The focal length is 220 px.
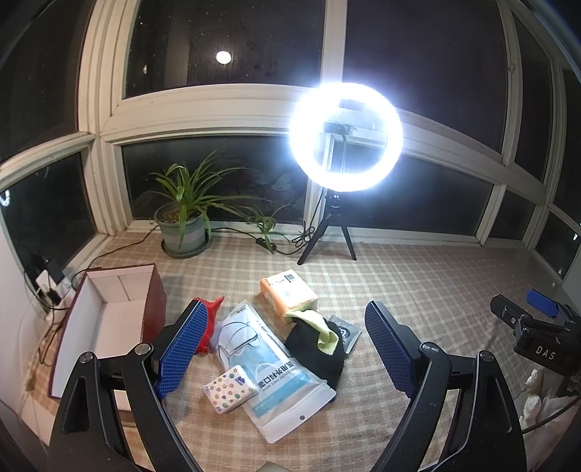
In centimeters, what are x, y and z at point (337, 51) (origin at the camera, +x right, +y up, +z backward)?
(13.4, 50.5, -42.4)

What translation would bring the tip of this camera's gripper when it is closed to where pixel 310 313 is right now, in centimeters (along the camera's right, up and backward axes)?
(4.4, -9.6, -26.2)

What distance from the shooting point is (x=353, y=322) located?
1.482ft

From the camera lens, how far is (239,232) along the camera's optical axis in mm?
724

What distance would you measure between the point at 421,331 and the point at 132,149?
98.2 cm

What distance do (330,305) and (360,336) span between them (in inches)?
4.09

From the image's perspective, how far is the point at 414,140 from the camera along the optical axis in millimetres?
551

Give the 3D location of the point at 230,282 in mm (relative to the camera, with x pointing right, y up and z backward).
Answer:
(-138, -99, -529)

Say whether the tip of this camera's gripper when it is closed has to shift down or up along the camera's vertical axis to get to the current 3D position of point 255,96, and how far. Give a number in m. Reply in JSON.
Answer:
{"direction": "up", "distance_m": 0.406}

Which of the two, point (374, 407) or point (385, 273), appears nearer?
point (374, 407)

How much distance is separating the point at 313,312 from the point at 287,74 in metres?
0.585

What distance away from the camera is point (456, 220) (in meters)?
0.789

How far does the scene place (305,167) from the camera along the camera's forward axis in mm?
485

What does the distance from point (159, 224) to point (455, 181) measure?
1047 millimetres

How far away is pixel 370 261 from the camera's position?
647 millimetres

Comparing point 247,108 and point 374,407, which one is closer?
point 374,407

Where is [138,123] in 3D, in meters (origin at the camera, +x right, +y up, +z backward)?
(-0.432, 0.344, -0.480)

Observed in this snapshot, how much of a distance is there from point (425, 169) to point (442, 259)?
0.335 metres

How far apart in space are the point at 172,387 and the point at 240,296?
0.438 metres

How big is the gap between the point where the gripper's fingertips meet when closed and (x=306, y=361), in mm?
260

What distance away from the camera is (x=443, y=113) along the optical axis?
1.760ft

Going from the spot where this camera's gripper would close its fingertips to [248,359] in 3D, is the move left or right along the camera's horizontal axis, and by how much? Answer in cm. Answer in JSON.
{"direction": "left", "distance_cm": 6.3}

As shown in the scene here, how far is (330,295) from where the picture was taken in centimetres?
51.9

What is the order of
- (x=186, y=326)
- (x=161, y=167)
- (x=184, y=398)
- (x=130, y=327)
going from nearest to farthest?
1. (x=186, y=326)
2. (x=184, y=398)
3. (x=130, y=327)
4. (x=161, y=167)

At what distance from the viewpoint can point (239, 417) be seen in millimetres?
264

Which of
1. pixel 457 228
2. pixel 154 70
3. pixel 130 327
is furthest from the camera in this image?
pixel 457 228
